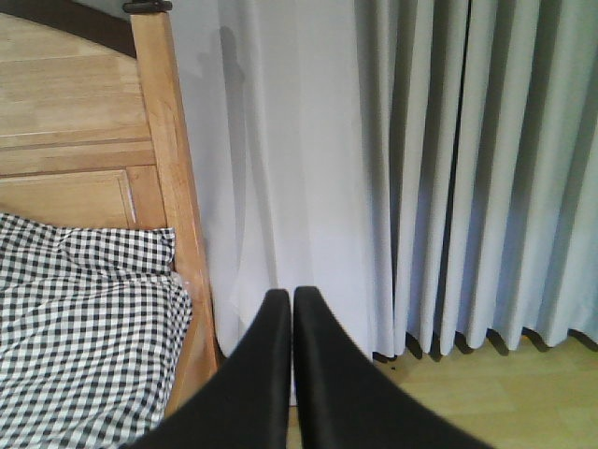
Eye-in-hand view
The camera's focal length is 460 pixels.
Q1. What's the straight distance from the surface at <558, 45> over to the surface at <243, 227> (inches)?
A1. 33.8 inches

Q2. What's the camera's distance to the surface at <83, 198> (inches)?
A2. 38.7 inches

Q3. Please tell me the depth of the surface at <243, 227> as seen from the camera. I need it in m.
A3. 1.120 metres

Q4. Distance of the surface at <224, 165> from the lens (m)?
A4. 1.093 metres

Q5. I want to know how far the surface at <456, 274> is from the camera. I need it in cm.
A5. 129.1 centimetres

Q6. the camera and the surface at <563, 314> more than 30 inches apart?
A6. yes

